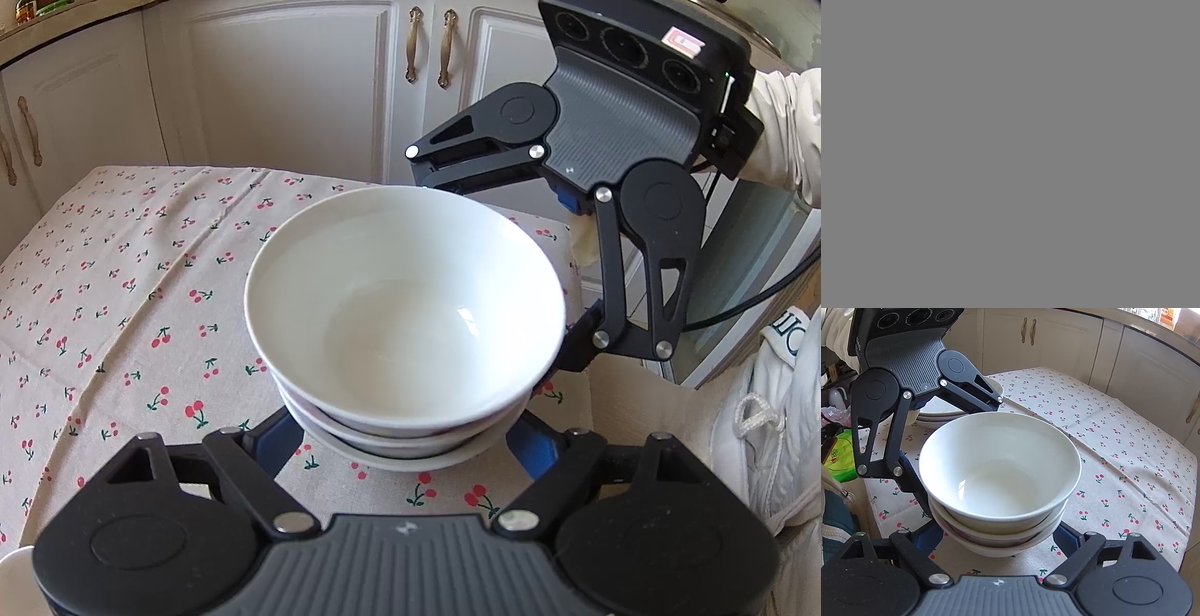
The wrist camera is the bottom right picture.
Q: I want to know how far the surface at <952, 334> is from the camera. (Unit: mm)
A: 1309 millimeters.
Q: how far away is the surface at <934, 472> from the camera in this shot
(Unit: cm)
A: 13.1 centimeters.
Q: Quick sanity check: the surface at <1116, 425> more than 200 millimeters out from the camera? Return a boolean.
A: True
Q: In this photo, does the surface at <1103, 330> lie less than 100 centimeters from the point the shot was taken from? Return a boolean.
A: True
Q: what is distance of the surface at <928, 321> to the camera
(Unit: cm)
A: 13.0 centimeters.
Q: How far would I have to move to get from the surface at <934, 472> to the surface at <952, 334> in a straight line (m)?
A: 1.614 meters.
